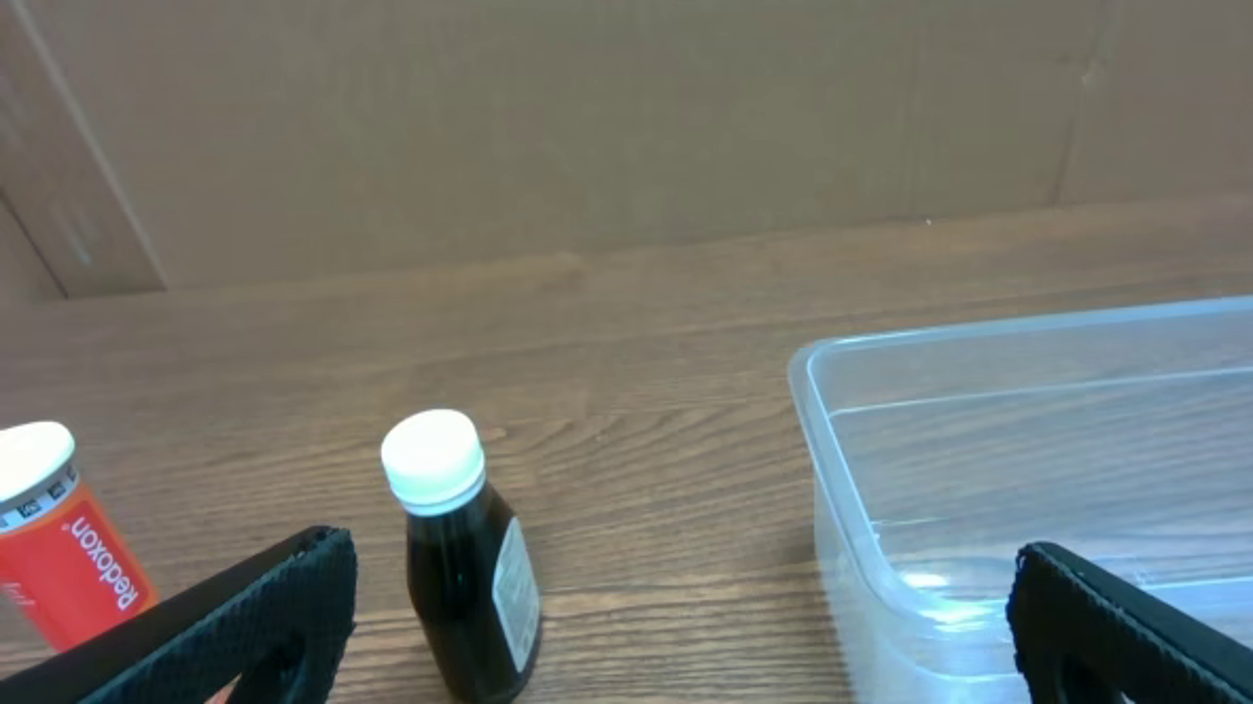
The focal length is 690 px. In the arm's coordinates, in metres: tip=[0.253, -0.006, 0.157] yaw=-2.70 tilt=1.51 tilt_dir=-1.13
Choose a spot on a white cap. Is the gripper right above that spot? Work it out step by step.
White cap: pixel (32, 454)
Going straight down, the gripper lands: below the picture
Offset right in the picture ≈ -0.180 m
Offset up in the picture ≈ 0.080 m
Picture right, in the arm's axes = (cos(yaw), sin(yaw)) = (cos(-2.70), sin(-2.70)) = (-0.904, -0.427)
Picture up, in the arm's axes = (-sin(yaw), cos(yaw)) = (0.427, -0.904)
Move = offset right · picture right + offset up · picture up = -0.180 · (-0.904, -0.427) + 0.080 · (0.427, -0.904) = (0.197, 0.005) m
New position = tip + move = (0.253, -0.006) + (0.197, 0.005) = (0.450, -0.001) m
Distance to move = √(0.197² + 0.005²) = 0.197 m
Lined up (within 0.02 m)? 0.197 ≥ 0.02, so no
